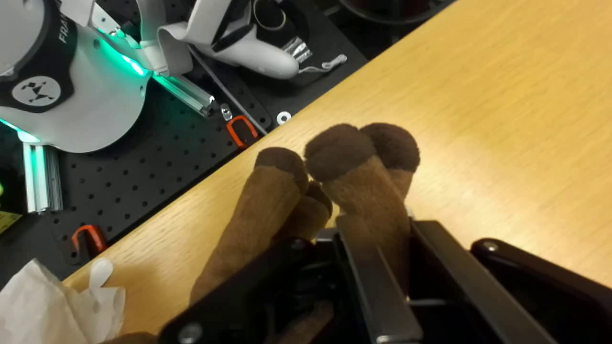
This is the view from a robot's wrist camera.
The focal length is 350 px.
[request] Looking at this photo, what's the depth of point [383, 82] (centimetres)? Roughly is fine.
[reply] 29 cm
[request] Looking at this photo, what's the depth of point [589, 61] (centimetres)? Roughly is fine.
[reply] 28 cm
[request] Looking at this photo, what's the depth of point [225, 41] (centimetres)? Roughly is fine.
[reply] 39 cm
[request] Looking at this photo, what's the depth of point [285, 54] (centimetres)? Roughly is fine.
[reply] 42 cm
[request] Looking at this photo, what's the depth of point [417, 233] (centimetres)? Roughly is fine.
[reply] 13 cm
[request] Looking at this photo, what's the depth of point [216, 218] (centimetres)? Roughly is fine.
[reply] 28 cm
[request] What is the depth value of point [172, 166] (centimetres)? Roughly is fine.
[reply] 43 cm
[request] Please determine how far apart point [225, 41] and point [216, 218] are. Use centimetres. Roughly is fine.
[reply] 22 cm
